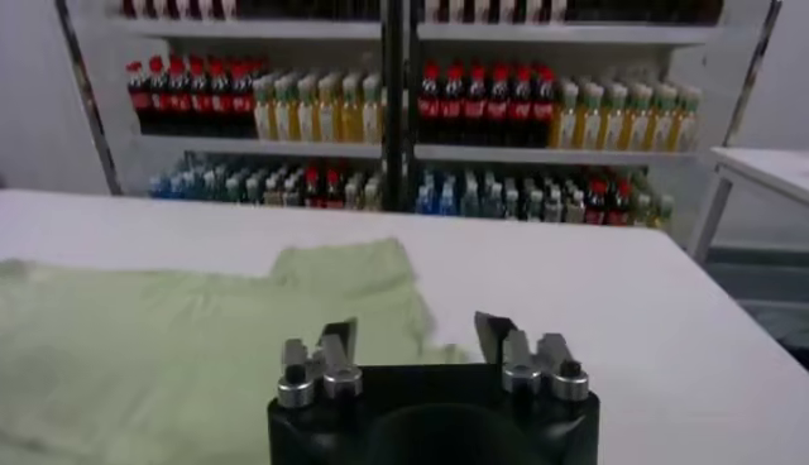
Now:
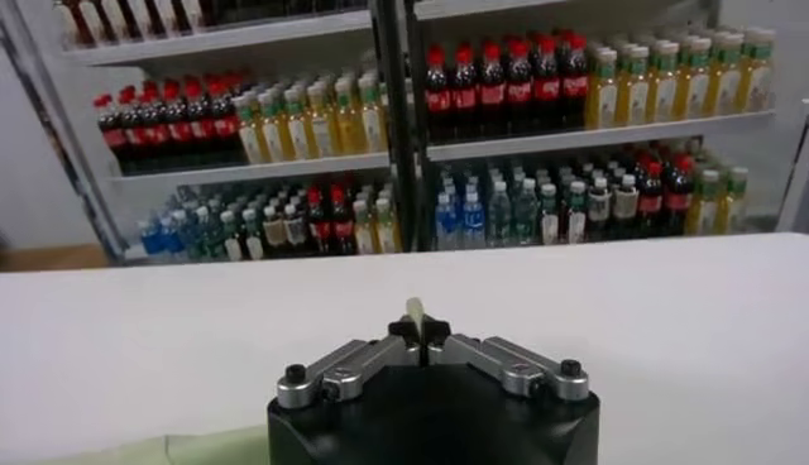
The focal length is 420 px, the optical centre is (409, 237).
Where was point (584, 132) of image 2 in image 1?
[546, 150]
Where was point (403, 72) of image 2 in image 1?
[402, 79]
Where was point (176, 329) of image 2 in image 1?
[224, 240]
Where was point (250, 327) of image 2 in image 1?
[277, 244]
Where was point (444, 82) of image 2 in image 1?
[435, 93]
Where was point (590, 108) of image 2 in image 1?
[553, 131]
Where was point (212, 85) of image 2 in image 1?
[235, 67]
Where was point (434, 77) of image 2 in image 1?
[427, 87]
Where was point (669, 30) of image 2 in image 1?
[624, 77]
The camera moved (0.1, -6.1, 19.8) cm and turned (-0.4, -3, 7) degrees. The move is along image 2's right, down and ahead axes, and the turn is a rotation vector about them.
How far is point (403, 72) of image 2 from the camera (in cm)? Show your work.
Same point in image 1: (402, 79)
Lens distortion: small
Without the rotation = (402, 79) rotated by (0.4, 3, -7) degrees = (405, 76)
Shift in y = 76 - 72 = 4 px, too small to triangulate
Depth ≈ 100.5 cm
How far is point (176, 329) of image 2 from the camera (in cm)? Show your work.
Same point in image 1: (224, 240)
Lens distortion: small
Without the rotation = (224, 240) rotated by (0.4, 3, -7) degrees = (251, 258)
Shift in x = 251 - 176 = 75 px
Pixels from centre = 251 - 409 = -158 px
Depth = (focal length * move right - pixels from centre * move ahead) / shift = (420 * 0.1 - (-158) * 19.8) / 75 = (42 - (-3128.4)) / 75 = 3170.4 / 75 = 42.3 cm
